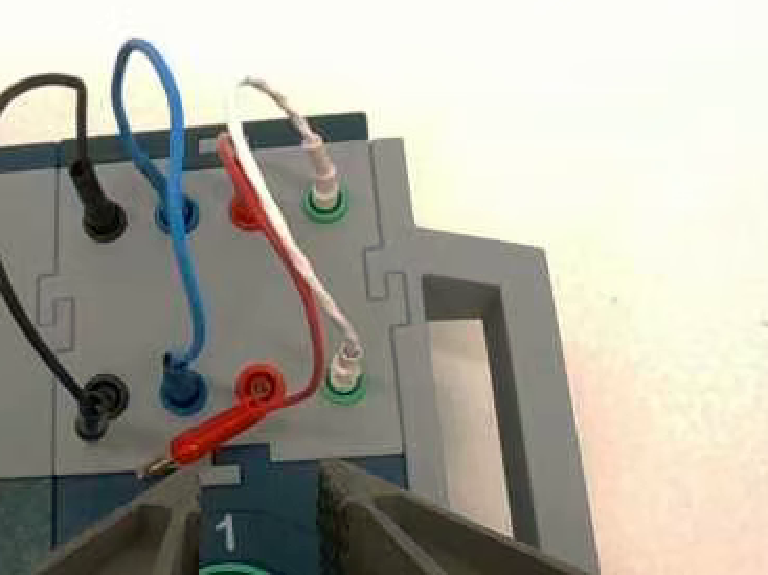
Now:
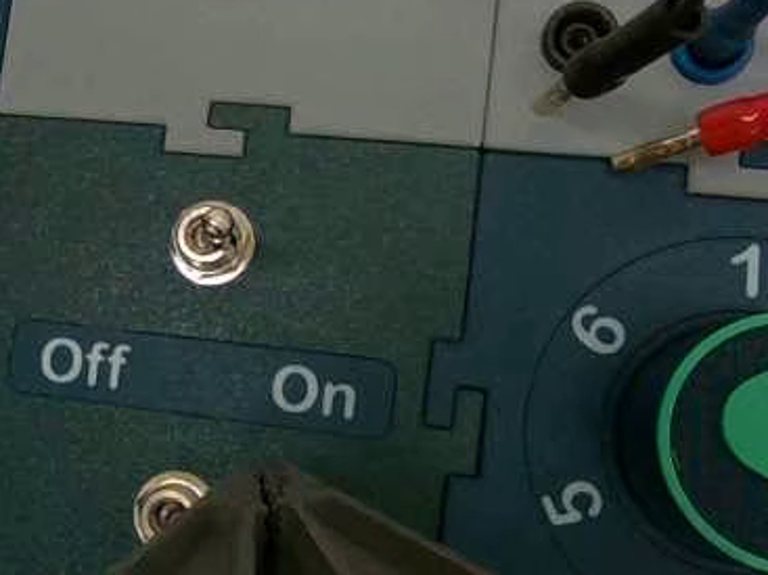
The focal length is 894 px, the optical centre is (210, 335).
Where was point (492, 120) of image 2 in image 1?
[58, 456]
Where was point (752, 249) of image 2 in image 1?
[227, 519]
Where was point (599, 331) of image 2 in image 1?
out of view
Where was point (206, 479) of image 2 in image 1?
out of view
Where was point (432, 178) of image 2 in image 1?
[24, 500]
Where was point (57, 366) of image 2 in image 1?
out of view
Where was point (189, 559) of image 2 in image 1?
on the gripper
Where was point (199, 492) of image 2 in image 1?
out of view
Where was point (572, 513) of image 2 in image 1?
out of view
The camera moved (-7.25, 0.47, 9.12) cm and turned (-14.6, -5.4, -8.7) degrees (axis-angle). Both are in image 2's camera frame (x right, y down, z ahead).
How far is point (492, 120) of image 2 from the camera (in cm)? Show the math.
In image 1: (58, 456)
Lens distortion: small
Without the rotation = (58, 456) rotated by (14.6, 5.4, 8.7) degrees = (145, 210)
Shift in x = 145 - 492 = -347 px
Pixels from centre = 145 - 210 = -65 px
Depth = (focal length · move right - pixels from centre · move ahead) / shift = (894 · (-7.25) - (-65) · 9.12) / (-347) = (-6481.5 - (-592.8)) / (-347) = -5888.7 / (-347) = 17.0 cm
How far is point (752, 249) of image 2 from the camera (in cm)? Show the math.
In image 1: (227, 519)
Lens distortion: small
Without the rotation = (227, 519) rotated by (14.6, 5.4, 8.7) degrees = (300, 296)
Shift in x = 300 - 752 = -452 px
Pixels from centre = 300 - 210 = 90 px
Depth = (focal length · move right - pixels from centre · move ahead) / shift = (894 · (-7.25) - 90 · 9.12) / (-452) = (-6481.5 - 820.8) / (-452) = -7302.3 / (-452) = 16.2 cm
